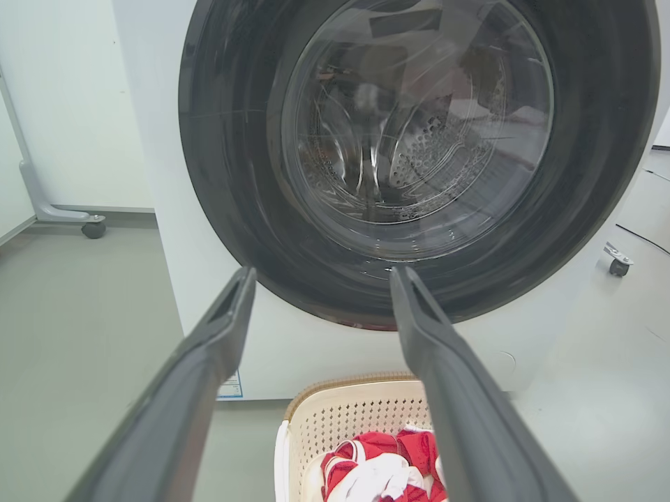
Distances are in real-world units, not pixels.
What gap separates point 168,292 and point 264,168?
620mm

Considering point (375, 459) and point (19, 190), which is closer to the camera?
point (375, 459)

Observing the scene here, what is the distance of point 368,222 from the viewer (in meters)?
0.438

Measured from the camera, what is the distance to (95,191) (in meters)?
1.054

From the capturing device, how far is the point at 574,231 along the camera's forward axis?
408 millimetres

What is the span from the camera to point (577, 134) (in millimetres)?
368

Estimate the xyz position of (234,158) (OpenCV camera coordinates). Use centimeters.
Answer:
(-10.2, -9.4, 34.5)

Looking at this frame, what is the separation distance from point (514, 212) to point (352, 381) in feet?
1.010

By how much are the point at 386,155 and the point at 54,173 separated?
1125mm

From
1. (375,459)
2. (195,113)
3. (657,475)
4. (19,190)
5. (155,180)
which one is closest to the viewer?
(195,113)

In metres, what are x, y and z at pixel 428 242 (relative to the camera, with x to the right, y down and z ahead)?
(0.122, -0.010, 0.444)

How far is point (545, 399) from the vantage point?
63.8cm

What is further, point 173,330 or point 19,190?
point 19,190

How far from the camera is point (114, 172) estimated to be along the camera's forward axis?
3.365ft

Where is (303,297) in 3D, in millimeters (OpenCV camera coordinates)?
(-39, 58, 420)

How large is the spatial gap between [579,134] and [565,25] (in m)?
0.110

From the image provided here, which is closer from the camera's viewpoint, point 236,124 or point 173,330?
point 236,124

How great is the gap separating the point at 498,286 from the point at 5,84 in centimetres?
129.7

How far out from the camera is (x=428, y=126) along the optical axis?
1.334 feet

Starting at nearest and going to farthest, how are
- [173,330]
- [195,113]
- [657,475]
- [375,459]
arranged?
1. [195,113]
2. [375,459]
3. [657,475]
4. [173,330]

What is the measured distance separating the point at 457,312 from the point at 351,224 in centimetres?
18.1

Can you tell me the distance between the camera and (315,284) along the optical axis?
1.367ft

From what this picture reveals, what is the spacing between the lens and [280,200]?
38.6cm
